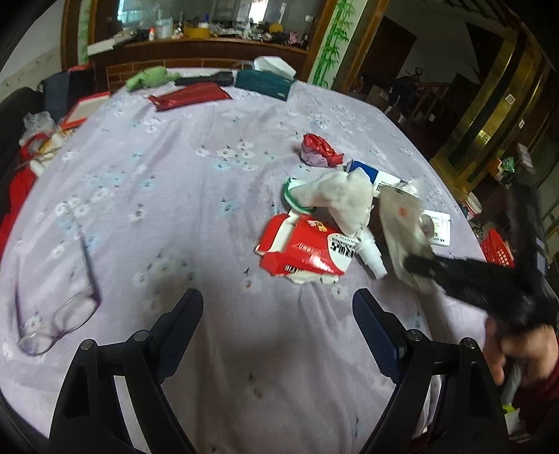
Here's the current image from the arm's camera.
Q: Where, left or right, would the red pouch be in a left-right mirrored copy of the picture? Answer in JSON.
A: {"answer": "right"}
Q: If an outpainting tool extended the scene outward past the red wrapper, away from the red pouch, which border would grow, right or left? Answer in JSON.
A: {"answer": "right"}
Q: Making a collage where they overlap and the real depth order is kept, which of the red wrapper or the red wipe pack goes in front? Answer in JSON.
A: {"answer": "the red wipe pack"}
